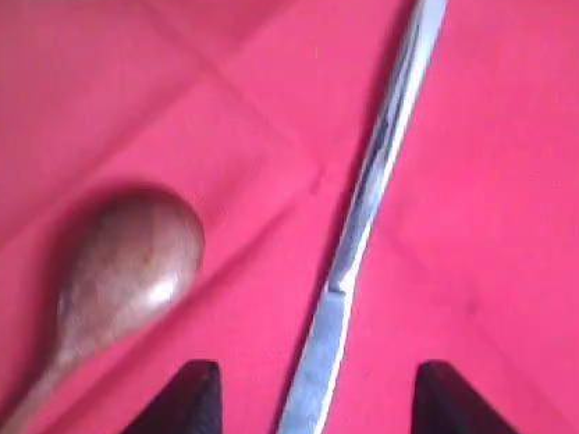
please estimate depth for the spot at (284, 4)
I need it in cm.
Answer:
21.3 cm
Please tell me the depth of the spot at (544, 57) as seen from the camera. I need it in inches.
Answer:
8.9 in
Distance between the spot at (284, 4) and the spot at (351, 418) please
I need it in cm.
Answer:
14.9 cm
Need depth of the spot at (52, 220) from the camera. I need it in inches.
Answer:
8.8 in
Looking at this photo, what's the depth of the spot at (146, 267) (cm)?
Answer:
21.7 cm
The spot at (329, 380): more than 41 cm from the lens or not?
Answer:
No
